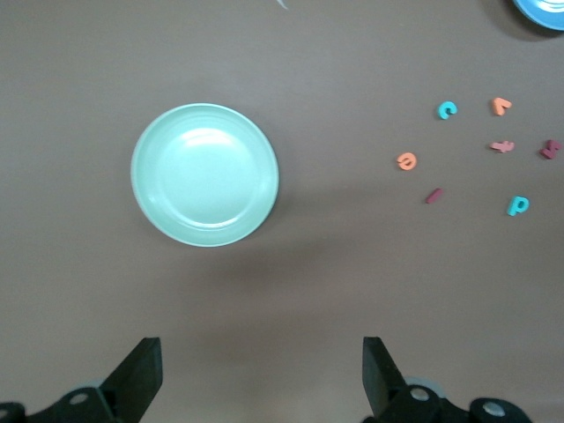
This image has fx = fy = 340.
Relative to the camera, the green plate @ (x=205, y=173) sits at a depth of forty-nine centimetres.
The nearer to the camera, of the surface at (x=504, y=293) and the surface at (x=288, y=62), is the surface at (x=288, y=62).
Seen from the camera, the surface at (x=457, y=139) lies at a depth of fifty-one centimetres.
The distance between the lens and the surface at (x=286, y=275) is fifty-three centimetres.
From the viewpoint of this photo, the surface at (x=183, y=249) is fifty-one centimetres away.
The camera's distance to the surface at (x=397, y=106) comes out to forty-nine centimetres.
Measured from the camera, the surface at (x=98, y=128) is forty-seven centimetres away.
